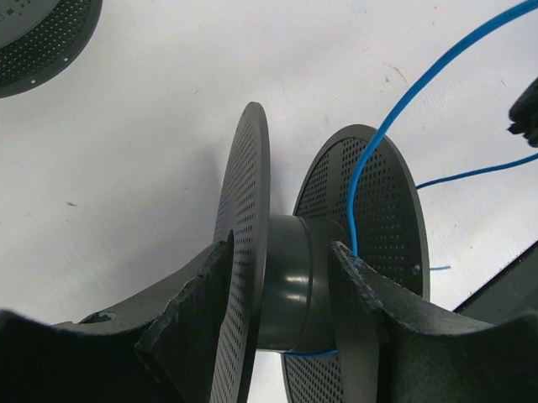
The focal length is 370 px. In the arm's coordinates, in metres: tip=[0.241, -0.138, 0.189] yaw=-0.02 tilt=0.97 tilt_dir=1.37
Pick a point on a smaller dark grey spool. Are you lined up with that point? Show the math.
Smaller dark grey spool: pixel (295, 325)
Going straight down, the gripper lands at: (273, 249)
Error right in the picture ≈ 0.011 m
Error up in the picture ≈ -0.034 m
Picture right, in the arm's axes = (cos(yaw), sin(yaw)) = (cos(-0.02), sin(-0.02)) = (1.000, -0.020)
Picture up, in the arm's axes = (-sin(yaw), cos(yaw)) = (0.020, 1.000)
Move = error right · picture right + error up · picture up = 0.011 · (1.000, -0.020) + (-0.034) · (0.020, 1.000) = (0.010, -0.034) m
Target = tip + move = (0.241, -0.138) + (0.010, -0.034) = (0.251, -0.172) m
Length of the move = √(0.010² + (-0.034)²) = 0.035 m
Lined up (within 0.02 m)? 0.035 ≥ 0.02, so no
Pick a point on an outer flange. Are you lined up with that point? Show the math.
Outer flange: pixel (250, 253)
Going straight down, the gripper lands at: (273, 249)
Error right in the picture ≈ -0.015 m
Error up in the picture ≈ 0.000 m
Picture right, in the arm's axes = (cos(yaw), sin(yaw)) = (cos(-0.02), sin(-0.02)) = (1.000, -0.020)
Picture up, in the arm's axes = (-sin(yaw), cos(yaw)) = (0.020, 1.000)
Move = error right · picture right + error up · picture up = -0.015 · (1.000, -0.020) + 0.000 · (0.020, 1.000) = (-0.015, 0.000) m
Target = tip + move = (0.241, -0.138) + (-0.015, 0.000) = (0.226, -0.138) m
Length of the move = √((-0.015)² + 0.000²) = 0.015 m
Lined up (within 0.02 m)? 0.015 < 0.02, so yes
